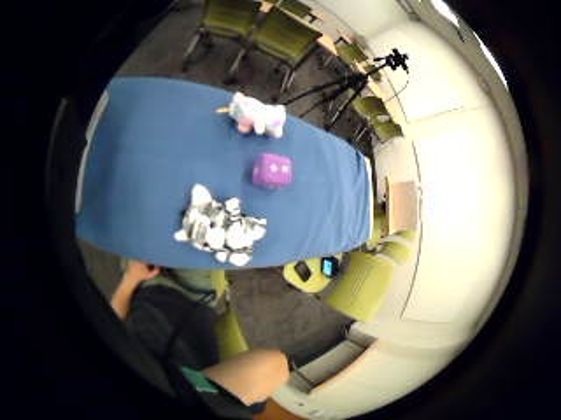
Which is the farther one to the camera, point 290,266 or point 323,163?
point 290,266

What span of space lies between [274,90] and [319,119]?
0.69 meters

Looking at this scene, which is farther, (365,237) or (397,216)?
(397,216)

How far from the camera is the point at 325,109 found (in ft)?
5.30

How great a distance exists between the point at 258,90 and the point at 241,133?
51.97 inches

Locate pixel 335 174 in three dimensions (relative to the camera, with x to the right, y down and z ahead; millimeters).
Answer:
(197, -109, 487)

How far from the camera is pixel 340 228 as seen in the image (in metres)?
0.48

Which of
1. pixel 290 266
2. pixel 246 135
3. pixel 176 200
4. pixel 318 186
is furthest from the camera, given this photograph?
pixel 290 266

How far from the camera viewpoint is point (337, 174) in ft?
1.62

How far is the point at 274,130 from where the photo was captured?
0.30 metres

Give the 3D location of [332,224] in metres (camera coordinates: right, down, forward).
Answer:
(0.171, 0.083, 0.459)

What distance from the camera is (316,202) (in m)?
0.43

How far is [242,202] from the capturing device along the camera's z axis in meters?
0.30

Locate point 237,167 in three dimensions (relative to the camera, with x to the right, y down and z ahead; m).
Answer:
(-0.112, -0.083, 0.297)

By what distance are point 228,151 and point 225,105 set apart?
0.14 m

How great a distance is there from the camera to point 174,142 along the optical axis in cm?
21.9

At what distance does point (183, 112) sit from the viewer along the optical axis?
0.22m

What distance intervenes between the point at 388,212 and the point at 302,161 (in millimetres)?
948

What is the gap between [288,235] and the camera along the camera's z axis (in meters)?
0.36

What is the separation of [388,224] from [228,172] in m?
1.16

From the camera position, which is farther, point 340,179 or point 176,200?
point 340,179

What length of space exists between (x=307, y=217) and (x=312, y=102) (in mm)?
1794

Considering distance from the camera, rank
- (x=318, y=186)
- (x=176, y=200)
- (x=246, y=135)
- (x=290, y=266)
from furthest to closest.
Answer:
1. (x=290, y=266)
2. (x=318, y=186)
3. (x=246, y=135)
4. (x=176, y=200)
